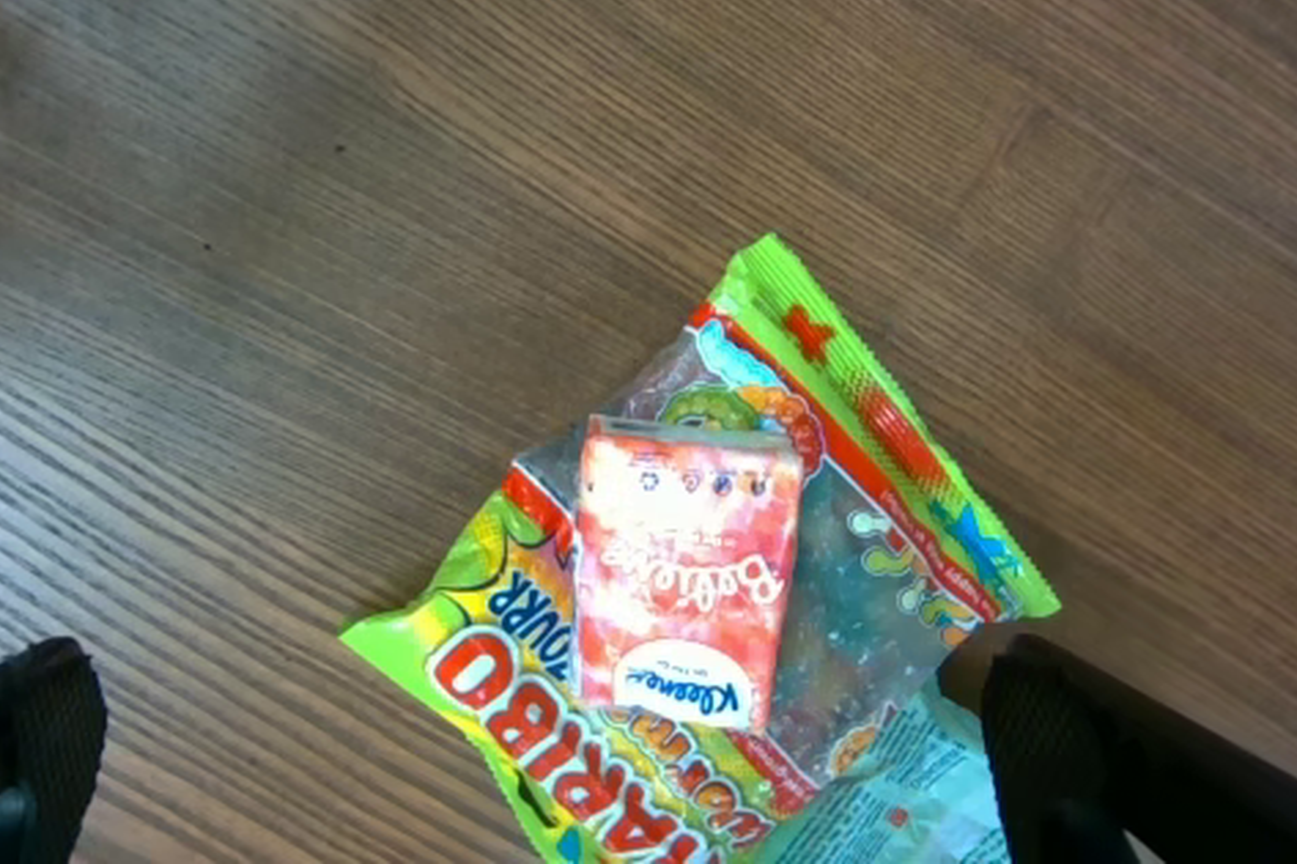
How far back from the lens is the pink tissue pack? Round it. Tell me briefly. The depth is 21 cm.
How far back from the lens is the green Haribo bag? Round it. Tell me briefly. The depth is 24 cm.
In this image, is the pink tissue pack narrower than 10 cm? Yes.
